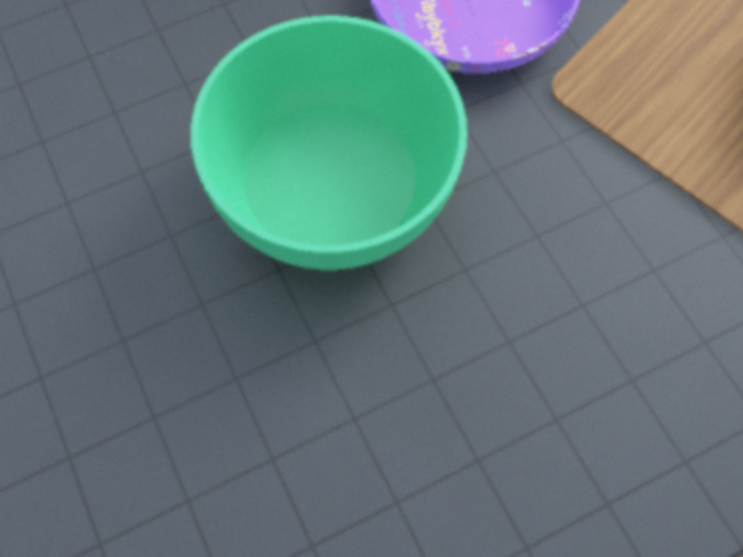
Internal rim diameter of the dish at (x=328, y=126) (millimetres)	86
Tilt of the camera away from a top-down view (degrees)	22
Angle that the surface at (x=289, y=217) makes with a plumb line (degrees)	90
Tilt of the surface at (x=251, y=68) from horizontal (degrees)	82
